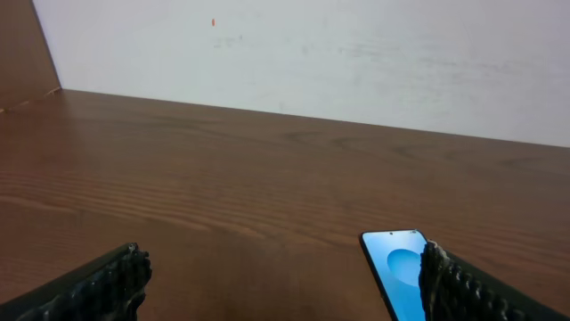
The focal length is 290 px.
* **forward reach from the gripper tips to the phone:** 6.5 inches
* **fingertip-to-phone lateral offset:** right 4.5 inches
